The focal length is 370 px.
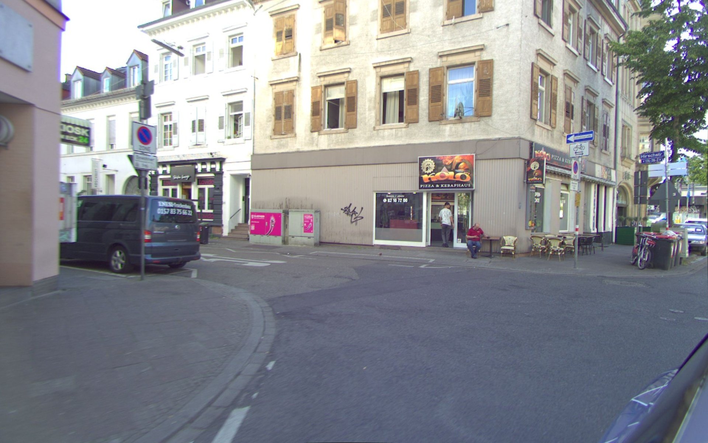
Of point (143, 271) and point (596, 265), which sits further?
point (596, 265)

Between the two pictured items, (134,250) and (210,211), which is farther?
(210,211)

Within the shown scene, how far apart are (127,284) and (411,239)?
1072 cm

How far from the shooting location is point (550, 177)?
1550cm

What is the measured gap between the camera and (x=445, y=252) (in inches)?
562

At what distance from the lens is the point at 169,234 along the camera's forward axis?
8.90 meters

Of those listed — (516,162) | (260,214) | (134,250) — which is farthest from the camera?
(260,214)

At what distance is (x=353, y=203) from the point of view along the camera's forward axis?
16.3 meters

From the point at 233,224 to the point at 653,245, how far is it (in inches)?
718

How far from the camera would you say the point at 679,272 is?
10.9 metres

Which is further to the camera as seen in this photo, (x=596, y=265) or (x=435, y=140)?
(x=435, y=140)

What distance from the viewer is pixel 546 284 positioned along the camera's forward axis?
27.3 ft

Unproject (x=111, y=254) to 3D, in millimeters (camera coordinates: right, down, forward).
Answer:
(-5840, 887, 8990)

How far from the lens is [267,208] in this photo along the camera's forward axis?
17773 millimetres

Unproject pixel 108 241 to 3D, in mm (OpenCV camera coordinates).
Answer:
(-5917, 567, 8997)

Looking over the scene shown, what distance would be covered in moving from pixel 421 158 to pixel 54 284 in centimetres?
1213

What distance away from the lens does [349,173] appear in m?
16.4

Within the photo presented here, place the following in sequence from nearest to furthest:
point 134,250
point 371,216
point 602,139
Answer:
point 134,250 → point 371,216 → point 602,139

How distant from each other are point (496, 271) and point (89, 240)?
10.9m

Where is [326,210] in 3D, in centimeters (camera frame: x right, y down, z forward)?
(-103, -30, 1694)

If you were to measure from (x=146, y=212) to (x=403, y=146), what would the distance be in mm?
10000

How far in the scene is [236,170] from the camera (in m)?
19.7

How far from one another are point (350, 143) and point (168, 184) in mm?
12733
